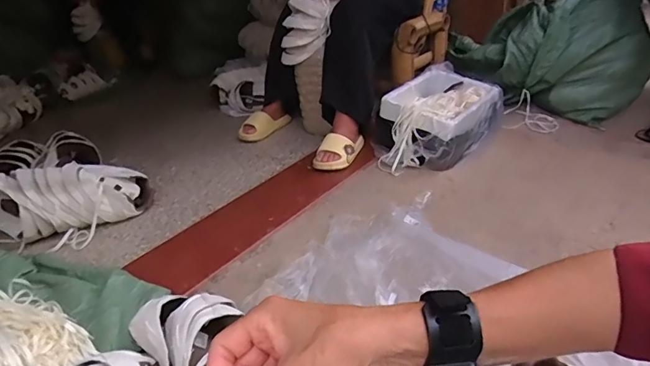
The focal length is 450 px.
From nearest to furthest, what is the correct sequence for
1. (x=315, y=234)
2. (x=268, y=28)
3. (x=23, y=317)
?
(x=23, y=317) → (x=315, y=234) → (x=268, y=28)

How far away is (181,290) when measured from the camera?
974 mm

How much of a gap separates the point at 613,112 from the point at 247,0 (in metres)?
1.67

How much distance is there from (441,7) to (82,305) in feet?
4.94

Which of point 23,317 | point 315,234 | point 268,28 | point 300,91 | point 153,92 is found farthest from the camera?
point 153,92

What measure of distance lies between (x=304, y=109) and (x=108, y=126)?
144.3 centimetres

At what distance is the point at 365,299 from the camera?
93.0cm

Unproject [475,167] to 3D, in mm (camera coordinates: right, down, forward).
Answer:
(460, -47, 1369)

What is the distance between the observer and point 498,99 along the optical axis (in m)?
1.42

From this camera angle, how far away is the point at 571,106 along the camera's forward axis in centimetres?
157.3

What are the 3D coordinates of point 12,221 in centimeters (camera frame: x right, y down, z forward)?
(-82.8, 10.1, 118.5)

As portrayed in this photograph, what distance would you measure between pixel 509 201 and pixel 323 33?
0.75 m

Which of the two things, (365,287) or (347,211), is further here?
(347,211)

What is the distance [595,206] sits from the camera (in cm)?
131.6

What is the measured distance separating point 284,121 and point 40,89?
152.7cm

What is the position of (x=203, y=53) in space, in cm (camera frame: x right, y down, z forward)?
(-64.5, -68.4, 237.1)

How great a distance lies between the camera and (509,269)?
0.91m

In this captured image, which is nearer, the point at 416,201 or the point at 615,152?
the point at 416,201

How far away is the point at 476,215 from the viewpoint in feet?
3.92

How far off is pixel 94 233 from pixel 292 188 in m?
0.53

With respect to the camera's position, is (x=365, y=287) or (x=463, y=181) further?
(x=463, y=181)

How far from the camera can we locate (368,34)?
1438 millimetres

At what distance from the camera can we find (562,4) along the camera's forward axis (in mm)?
1482
